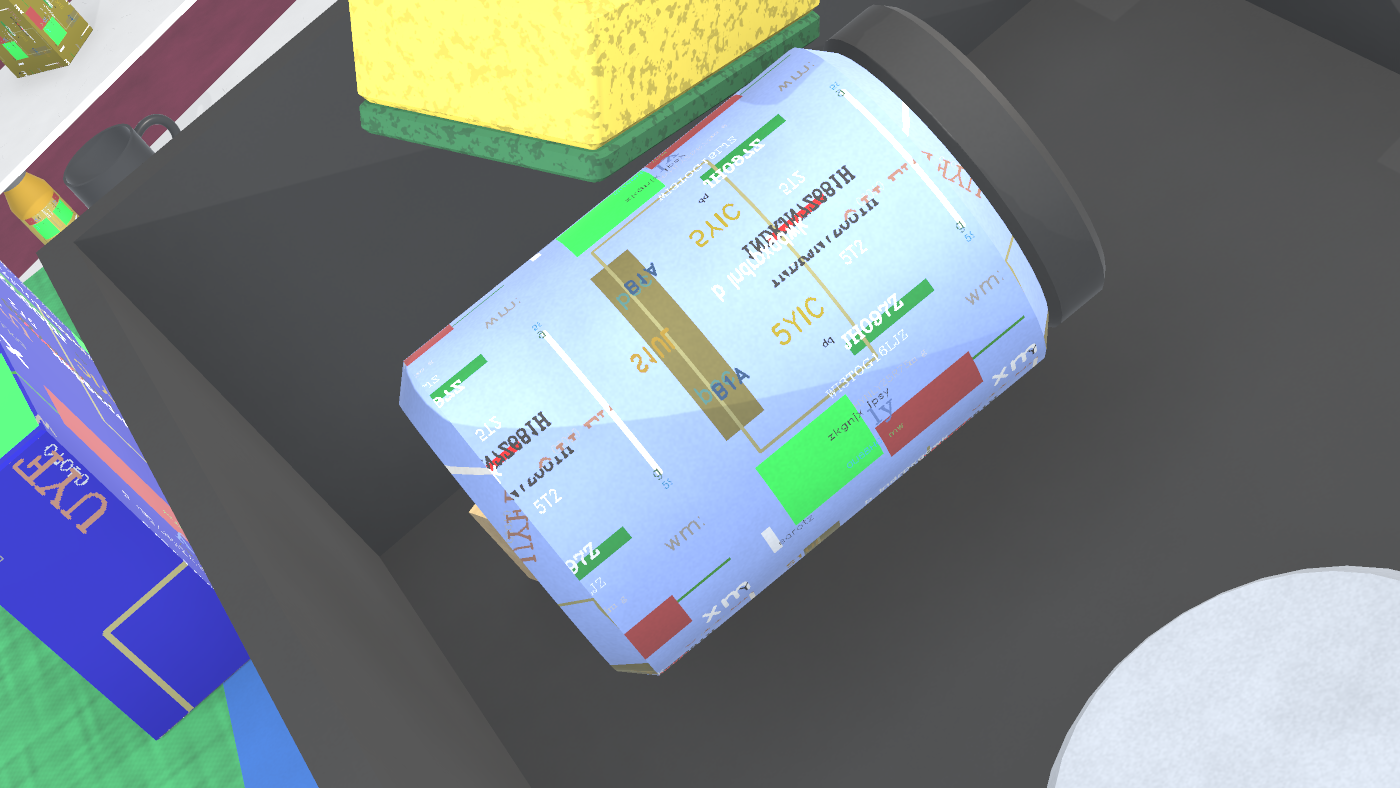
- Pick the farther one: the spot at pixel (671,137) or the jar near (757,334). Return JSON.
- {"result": "spot at pixel (671,137)"}
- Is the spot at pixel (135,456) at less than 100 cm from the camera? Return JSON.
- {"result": true}
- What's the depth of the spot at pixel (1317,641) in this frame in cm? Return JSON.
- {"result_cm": 39.4}
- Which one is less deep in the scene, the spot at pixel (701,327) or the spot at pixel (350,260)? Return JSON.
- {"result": "spot at pixel (701,327)"}
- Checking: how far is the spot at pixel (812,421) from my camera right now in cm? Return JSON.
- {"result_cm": 45.4}
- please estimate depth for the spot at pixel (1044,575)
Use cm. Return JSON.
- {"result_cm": 48.4}
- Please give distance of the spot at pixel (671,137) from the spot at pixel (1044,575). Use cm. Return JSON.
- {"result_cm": 16.3}
